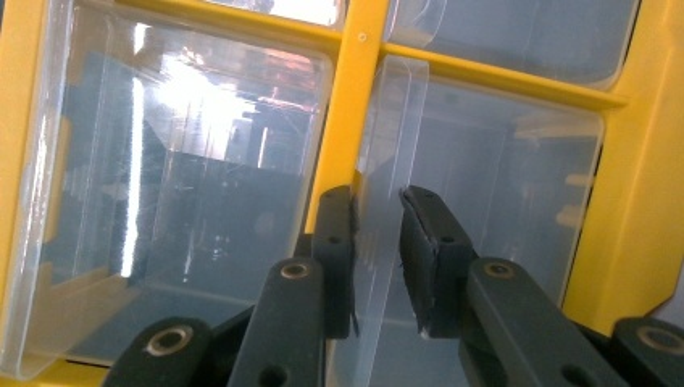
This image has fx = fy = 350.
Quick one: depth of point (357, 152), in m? Roughly 0.095 metres
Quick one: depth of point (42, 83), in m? Roughly 0.091 metres
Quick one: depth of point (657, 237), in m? Roughly 0.097 metres
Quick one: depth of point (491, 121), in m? Roughly 0.142 metres
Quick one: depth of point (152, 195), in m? Roughly 0.148 metres
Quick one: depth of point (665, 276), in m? Roughly 0.097 metres
